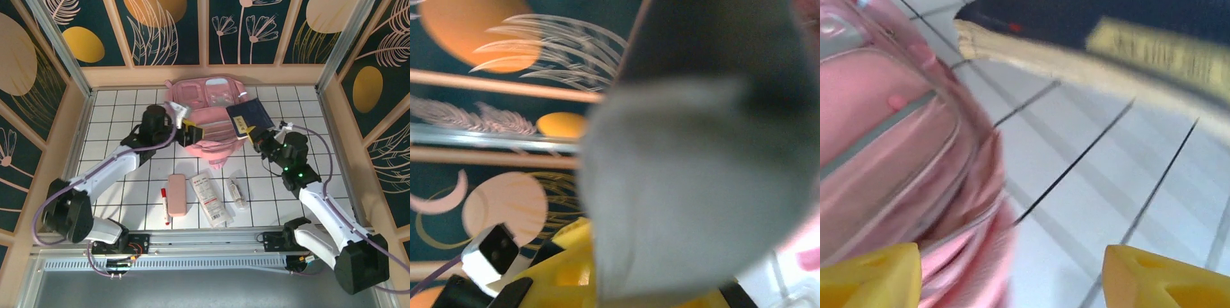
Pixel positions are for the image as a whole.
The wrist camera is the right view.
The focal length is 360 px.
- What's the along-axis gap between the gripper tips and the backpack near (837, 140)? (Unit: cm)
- 17.2 cm forward.
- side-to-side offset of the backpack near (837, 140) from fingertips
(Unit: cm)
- Around 13.3 cm to the left.
